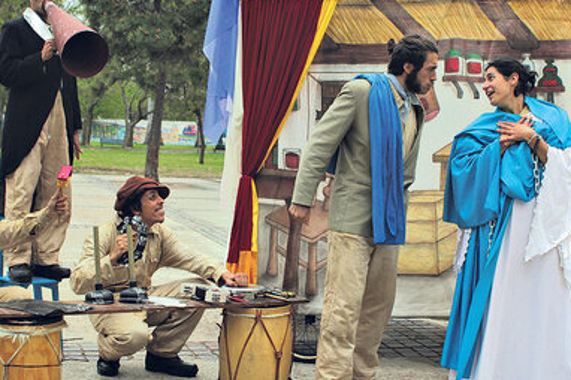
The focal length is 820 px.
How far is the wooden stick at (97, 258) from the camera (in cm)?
414.8
